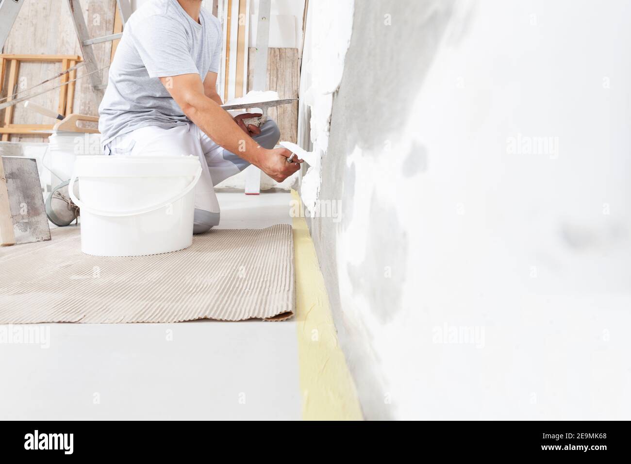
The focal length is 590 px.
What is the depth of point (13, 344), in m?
1.033
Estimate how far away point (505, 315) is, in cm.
64.3
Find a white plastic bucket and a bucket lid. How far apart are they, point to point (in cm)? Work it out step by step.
White plastic bucket: at (135, 203), depth ≈ 152.9 cm
Bucket lid: at (135, 166), depth ≈ 151.1 cm
Gap in the image plane ≈ 9.5 cm
Depth gap = 152.9 - 151.1 = 1.8 cm
Distance = √(gap in the image plane² + depth gap²) = √(9.5² + 1.8²) = 9.7 cm
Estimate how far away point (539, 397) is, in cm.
62.4
